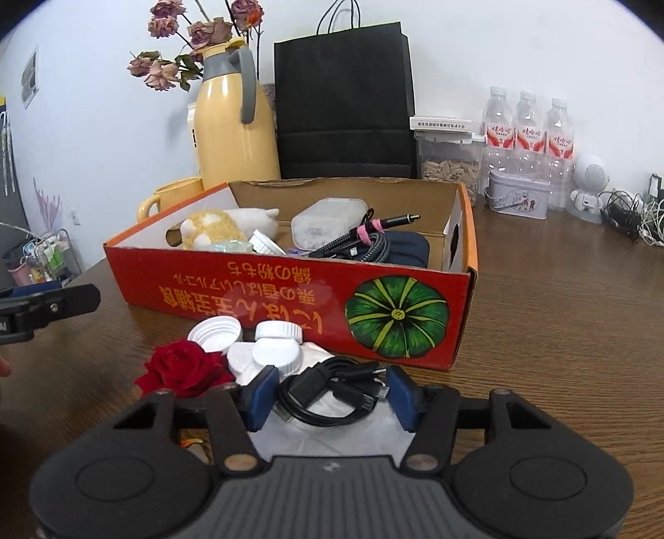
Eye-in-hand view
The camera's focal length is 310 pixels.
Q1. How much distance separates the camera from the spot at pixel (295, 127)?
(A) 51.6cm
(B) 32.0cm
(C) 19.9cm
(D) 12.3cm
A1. A

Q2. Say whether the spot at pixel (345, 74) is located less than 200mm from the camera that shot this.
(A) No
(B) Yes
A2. A

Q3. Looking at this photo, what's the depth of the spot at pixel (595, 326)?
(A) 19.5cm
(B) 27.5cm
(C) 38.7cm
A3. A

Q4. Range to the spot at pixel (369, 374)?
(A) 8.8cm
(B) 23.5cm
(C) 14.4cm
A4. C

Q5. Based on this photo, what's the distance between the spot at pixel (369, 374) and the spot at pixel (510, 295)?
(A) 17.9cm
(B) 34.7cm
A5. A

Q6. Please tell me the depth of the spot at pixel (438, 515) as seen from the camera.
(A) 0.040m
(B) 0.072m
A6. A

